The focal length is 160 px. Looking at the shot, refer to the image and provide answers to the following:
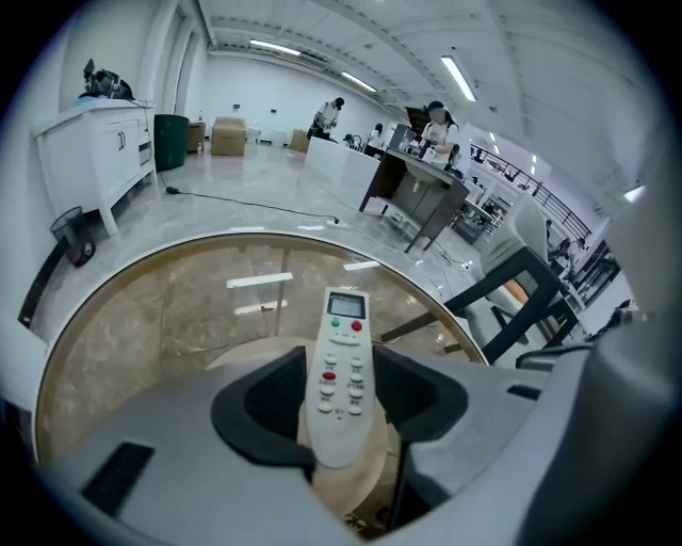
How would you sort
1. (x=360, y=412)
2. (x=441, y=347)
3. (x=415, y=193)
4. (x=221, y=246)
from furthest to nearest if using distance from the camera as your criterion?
1. (x=415, y=193)
2. (x=441, y=347)
3. (x=221, y=246)
4. (x=360, y=412)

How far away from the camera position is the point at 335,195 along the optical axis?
1932mm

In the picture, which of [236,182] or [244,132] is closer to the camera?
[236,182]

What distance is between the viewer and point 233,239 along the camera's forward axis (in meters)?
0.219

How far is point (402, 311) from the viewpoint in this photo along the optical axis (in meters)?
0.294

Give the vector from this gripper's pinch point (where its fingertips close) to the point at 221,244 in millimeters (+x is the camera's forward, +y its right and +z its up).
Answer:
(99, -184, 91)

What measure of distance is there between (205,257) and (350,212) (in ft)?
5.317

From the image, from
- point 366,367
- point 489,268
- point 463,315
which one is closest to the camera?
point 366,367

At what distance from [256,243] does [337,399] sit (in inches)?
9.45

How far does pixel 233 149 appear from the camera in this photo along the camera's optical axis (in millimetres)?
2077

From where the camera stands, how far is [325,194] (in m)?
1.855

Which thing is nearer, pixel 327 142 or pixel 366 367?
pixel 366 367

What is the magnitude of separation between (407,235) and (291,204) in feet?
4.313

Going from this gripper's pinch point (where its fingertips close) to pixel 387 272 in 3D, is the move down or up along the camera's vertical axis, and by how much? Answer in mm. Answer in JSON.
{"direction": "up", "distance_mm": 48}

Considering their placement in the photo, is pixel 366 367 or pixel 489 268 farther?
pixel 489 268

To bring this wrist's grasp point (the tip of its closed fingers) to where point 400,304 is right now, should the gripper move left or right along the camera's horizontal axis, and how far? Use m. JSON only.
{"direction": "right", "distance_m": 0.109}

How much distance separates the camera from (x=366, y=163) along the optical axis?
7.623ft

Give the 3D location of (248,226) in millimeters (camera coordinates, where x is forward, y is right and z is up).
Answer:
(953, -588, 282)

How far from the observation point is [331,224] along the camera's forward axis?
4.233 feet

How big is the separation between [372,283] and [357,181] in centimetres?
270.1

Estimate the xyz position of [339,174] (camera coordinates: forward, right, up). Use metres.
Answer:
(2.295, 0.005, 1.489)

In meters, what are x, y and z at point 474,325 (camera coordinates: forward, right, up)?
(0.315, 0.332, -0.137)

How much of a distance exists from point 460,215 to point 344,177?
3.147 m

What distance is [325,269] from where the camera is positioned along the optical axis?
301mm

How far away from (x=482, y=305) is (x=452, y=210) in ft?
4.248

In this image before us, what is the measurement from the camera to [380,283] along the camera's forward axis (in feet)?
0.981

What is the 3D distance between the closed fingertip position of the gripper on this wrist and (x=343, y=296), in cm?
3.6
